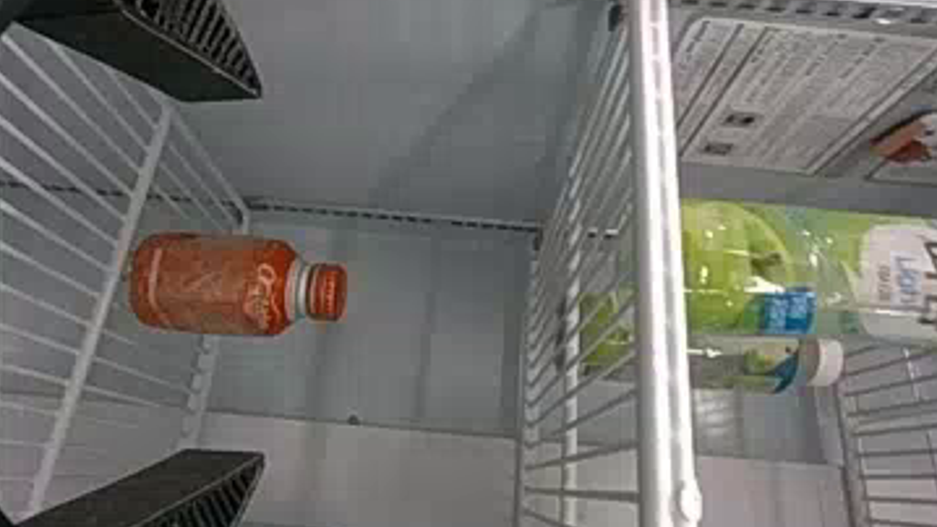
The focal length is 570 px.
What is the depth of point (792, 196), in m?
0.441
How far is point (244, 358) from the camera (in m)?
0.519
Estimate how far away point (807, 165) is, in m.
0.400
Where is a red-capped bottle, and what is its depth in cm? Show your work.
Position in the image: (217, 285)
Edge pixels: (131, 278), (344, 293)
Apparent size = sqrt((344 - 131)^2 + (293 - 278)^2) = 214 px
True size ≈ 13.0 cm
Depth = focal length * true size / apparent size = 570 * 13.0 / 214 = 34.6 cm
